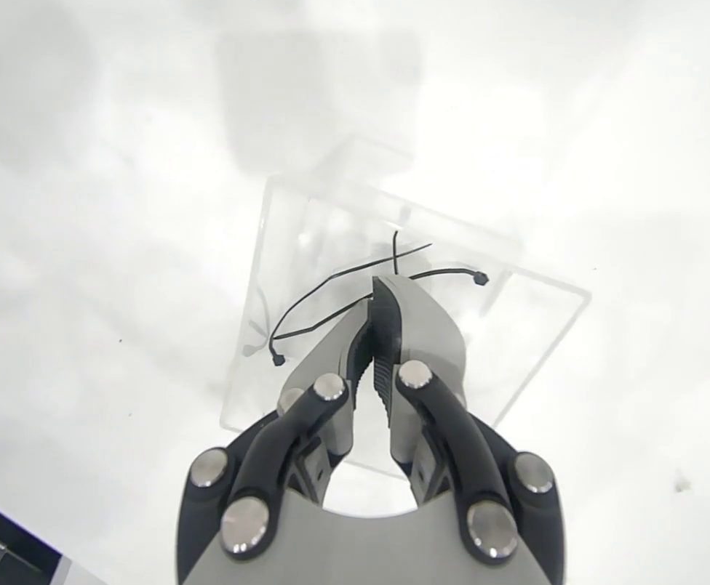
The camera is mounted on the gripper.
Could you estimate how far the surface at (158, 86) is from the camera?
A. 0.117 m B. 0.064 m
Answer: A. 0.117 m
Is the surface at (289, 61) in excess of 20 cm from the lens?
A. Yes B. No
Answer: B. No
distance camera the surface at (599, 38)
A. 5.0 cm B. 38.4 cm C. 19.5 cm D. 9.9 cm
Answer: D. 9.9 cm
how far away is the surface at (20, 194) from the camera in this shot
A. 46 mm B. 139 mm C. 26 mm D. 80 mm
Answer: B. 139 mm
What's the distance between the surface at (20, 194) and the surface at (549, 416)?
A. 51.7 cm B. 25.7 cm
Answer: B. 25.7 cm
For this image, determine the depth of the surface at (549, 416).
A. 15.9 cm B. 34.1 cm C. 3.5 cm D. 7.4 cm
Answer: A. 15.9 cm
